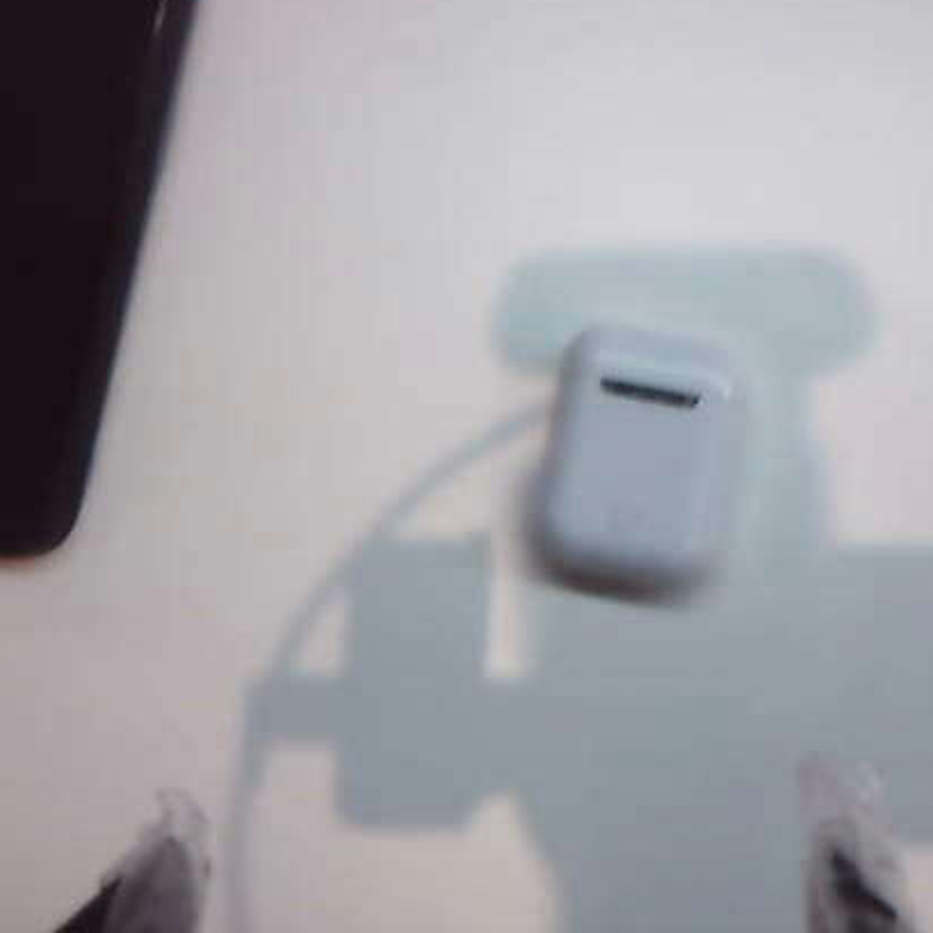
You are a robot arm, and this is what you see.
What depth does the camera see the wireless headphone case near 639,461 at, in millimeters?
226 mm.
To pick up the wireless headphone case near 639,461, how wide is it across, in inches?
1.7 in.
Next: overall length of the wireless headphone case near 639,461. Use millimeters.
63 mm.
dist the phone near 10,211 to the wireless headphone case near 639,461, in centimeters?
16.7 cm.
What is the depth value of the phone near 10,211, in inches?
10.0 in.
